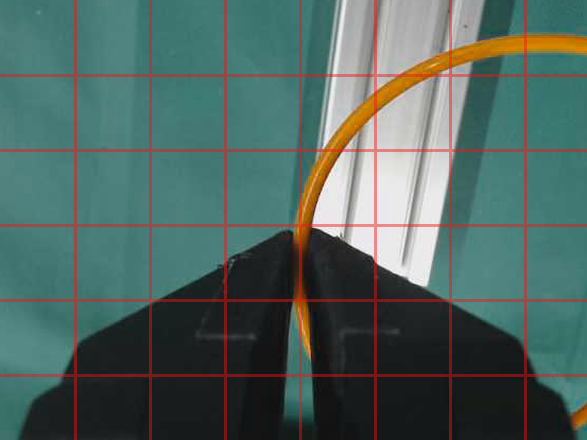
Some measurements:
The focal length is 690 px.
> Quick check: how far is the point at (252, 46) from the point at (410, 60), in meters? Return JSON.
{"estimate_m": 0.076}
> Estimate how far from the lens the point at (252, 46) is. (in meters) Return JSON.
{"estimate_m": 0.325}
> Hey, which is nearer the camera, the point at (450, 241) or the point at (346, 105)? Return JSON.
{"estimate": "point at (346, 105)"}
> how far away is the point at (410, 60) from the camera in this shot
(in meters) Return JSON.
{"estimate_m": 0.299}
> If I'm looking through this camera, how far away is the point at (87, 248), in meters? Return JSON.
{"estimate_m": 0.373}
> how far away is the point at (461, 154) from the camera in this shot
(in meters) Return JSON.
{"estimate_m": 0.351}
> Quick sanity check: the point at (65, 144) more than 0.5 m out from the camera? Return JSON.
{"estimate": false}
